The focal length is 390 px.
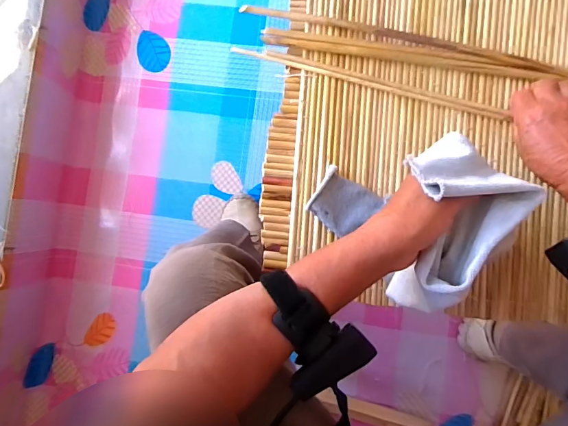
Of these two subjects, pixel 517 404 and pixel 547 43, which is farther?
pixel 517 404

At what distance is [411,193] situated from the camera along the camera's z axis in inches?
12.53

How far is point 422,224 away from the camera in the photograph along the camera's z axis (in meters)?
0.302

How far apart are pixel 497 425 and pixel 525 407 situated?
0.057m

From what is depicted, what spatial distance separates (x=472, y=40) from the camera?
49.1 centimetres

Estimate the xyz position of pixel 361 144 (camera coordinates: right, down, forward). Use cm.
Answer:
(9.3, -8.7, 49.2)

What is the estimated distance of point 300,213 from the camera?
1.587 feet

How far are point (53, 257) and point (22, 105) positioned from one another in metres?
0.297

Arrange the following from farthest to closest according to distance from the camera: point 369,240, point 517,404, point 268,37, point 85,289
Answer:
point 85,289
point 517,404
point 268,37
point 369,240

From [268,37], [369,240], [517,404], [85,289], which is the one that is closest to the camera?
[369,240]

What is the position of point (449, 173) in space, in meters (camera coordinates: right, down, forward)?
(0.133, -0.033, 0.329)

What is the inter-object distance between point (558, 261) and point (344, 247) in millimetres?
230

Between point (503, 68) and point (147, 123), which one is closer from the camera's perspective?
point (503, 68)

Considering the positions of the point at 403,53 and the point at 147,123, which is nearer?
the point at 403,53

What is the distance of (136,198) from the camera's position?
761mm

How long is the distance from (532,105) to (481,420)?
58.3 centimetres

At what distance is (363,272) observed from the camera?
0.303 meters

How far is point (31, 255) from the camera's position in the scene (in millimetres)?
658

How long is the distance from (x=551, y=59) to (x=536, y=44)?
26 mm

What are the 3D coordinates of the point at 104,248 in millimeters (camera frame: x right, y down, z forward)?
(-404, 80, 828)

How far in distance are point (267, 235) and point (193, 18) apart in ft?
1.713

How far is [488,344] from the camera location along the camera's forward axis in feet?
2.186

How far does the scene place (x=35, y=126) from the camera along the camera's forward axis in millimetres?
620
